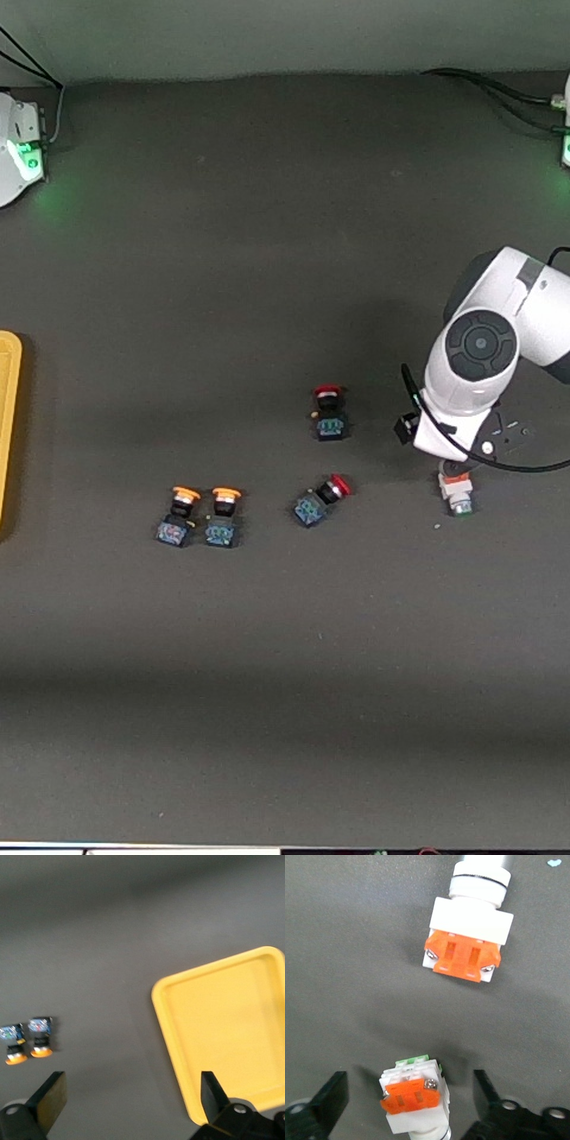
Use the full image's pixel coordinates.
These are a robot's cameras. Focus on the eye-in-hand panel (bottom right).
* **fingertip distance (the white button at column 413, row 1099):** 3.0 cm
